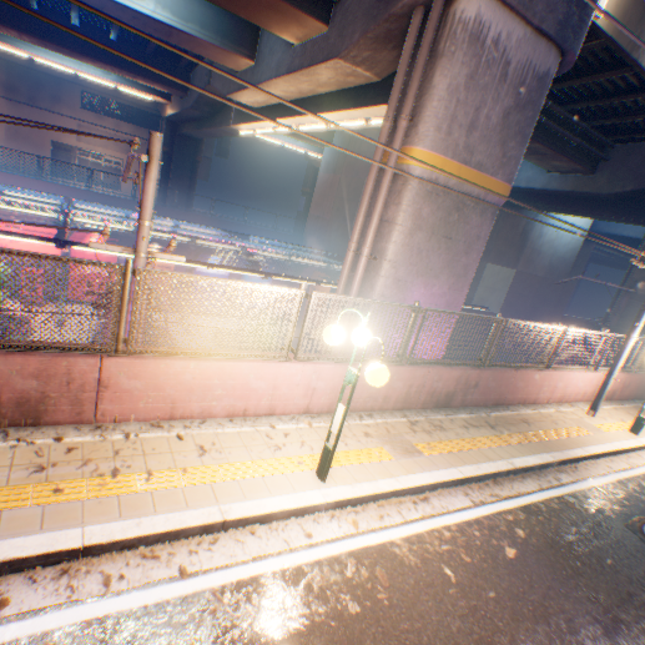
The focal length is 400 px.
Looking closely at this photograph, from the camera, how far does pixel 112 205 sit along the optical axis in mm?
24378

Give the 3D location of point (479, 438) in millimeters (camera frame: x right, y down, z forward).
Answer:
(3143, 2350, 8094)

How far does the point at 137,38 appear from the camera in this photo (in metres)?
21.1

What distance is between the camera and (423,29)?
833 centimetres

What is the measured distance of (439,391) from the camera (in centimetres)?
870

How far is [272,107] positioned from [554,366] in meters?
14.3

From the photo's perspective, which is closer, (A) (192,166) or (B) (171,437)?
(B) (171,437)

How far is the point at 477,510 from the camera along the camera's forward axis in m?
6.14

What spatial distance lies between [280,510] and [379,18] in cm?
970

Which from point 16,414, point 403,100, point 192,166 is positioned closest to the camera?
point 16,414

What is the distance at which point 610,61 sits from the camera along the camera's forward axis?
12.3 m

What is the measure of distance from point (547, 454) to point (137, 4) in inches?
667

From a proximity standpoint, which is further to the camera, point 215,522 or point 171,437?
point 171,437

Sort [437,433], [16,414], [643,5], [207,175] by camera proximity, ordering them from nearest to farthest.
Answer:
[16,414] < [437,433] < [643,5] < [207,175]

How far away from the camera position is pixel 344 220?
2716 centimetres

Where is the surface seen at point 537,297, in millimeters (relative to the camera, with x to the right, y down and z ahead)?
(15119, -1695, 28952)

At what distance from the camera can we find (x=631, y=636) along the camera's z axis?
15.3 ft

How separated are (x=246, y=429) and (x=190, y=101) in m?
23.3

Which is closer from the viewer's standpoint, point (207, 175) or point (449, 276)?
point (449, 276)

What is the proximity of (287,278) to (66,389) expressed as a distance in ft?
39.6

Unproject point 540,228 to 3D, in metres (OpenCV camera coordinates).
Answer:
(13.93, -5.93, 26.35)

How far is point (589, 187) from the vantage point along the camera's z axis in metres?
18.1

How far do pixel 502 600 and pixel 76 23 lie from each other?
27.8 m
